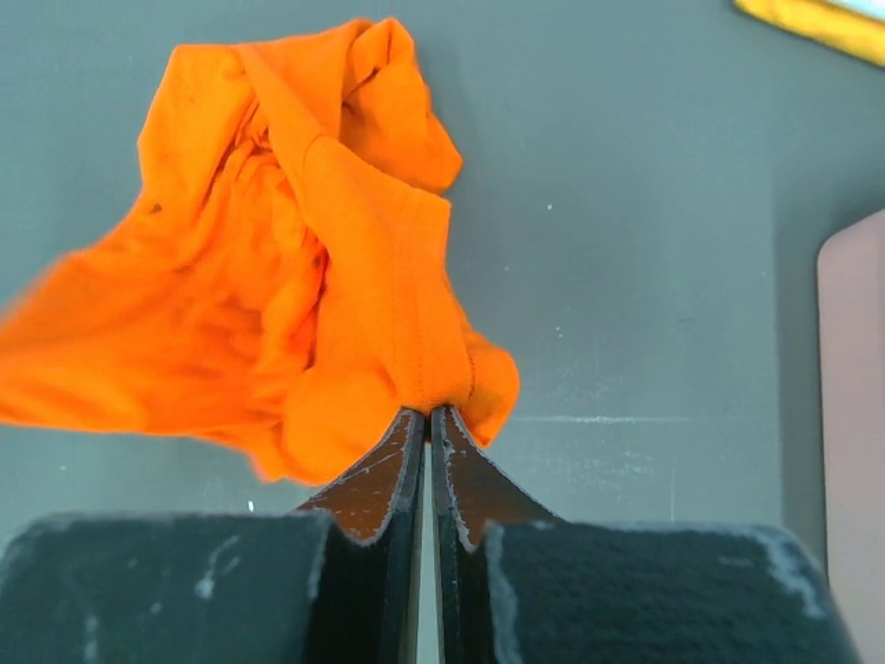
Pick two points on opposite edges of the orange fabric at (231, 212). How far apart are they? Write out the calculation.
Physical size ~ 27.9 cm
Edge pixels: (208, 46), (270, 478)
Size in the image = sqrt((270 - 208)**2 + (478 - 46)**2) = 436 px
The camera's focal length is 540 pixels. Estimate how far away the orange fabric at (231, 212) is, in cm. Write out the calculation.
Depth = focal length * physical size / size in the image = 540 * 27.9 / 436 = 34.6 cm
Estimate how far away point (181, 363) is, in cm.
32.9
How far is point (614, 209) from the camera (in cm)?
37.0
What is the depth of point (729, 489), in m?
0.35
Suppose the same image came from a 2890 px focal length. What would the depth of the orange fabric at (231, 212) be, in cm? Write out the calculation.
Depth = focal length * physical size / size in the image = 2890 * 27.9 / 436 = 184.9 cm
